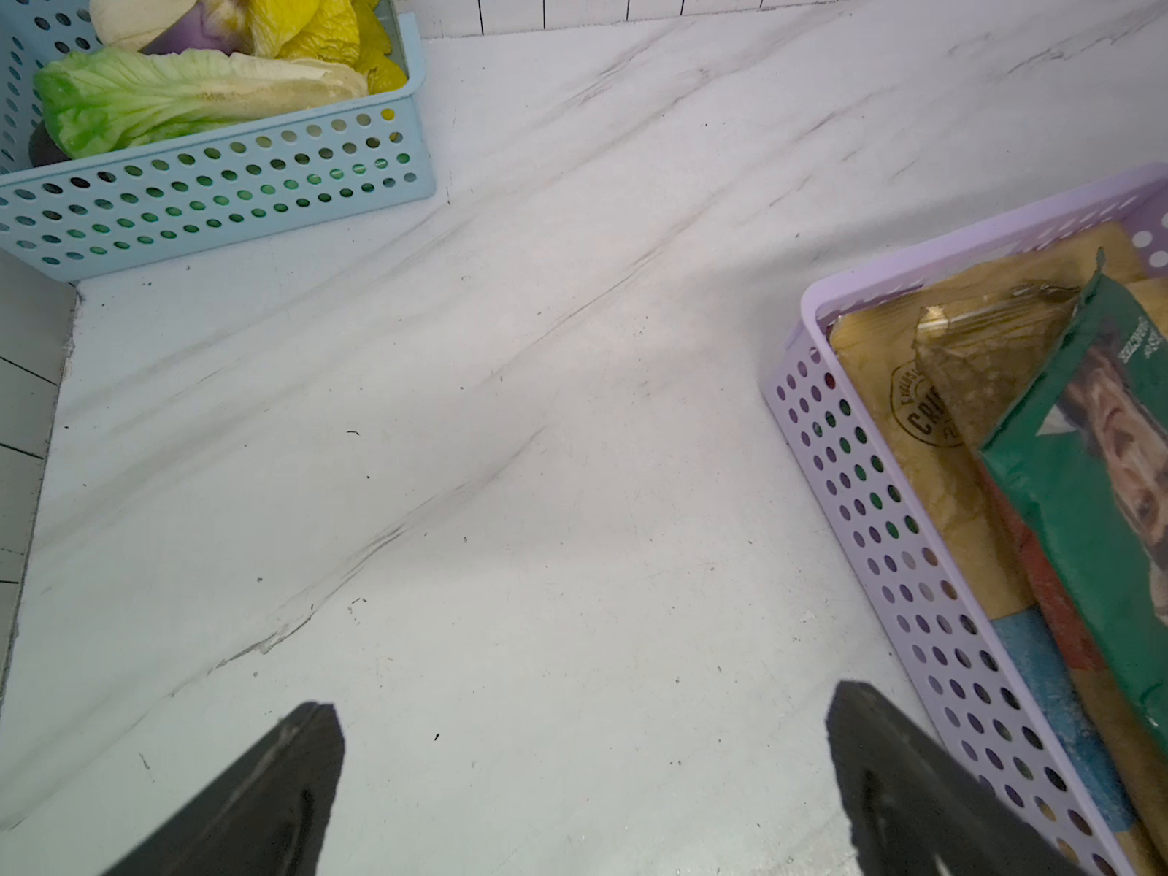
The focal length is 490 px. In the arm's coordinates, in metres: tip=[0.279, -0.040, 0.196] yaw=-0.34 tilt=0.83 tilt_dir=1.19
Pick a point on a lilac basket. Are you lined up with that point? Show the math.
Lilac basket: at (891, 531)
Spot straight below the gripper: (536, 663)
Offset right in the picture ≈ 0.172 m
Offset up in the picture ≈ 0.057 m
Picture right, in the arm's axes = (cos(yaw), sin(yaw)) = (cos(-0.34), sin(-0.34)) = (0.943, -0.333)
Picture up, in the arm's axes = (-sin(yaw), cos(yaw)) = (0.333, 0.943)
Move = offset right · picture right + offset up · picture up = 0.172 · (0.943, -0.333) + 0.057 · (0.333, 0.943) = (0.181, -0.004) m
New position = tip + move = (0.279, -0.040) + (0.181, -0.004) = (0.460, -0.044) m
Length of the move = √(0.181² + (-0.004)²) = 0.181 m
Lined up (within 0.02 m)? 0.181 ≥ 0.02, so no
